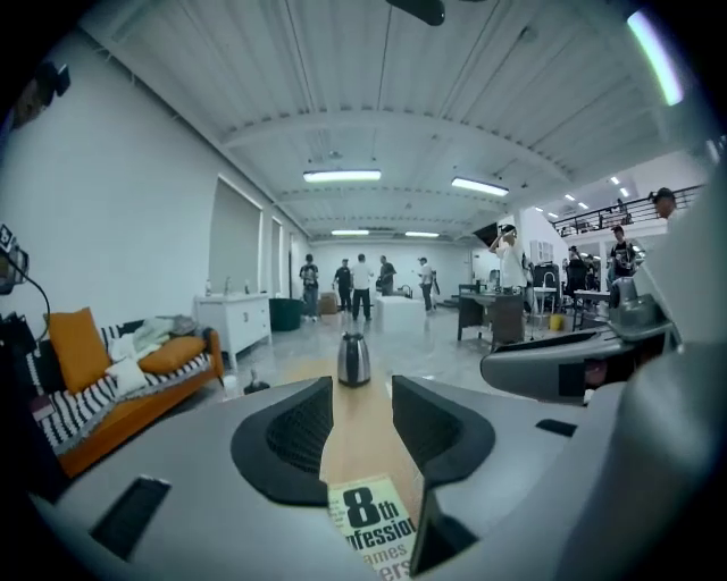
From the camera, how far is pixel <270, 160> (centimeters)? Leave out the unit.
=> 215.0
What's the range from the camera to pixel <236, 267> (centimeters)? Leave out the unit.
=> 248.8
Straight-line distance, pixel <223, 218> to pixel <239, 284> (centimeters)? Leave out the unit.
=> 109.4
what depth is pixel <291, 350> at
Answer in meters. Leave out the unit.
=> 2.252
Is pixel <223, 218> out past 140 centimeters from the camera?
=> Yes
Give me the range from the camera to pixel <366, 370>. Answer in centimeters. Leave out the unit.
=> 68.6
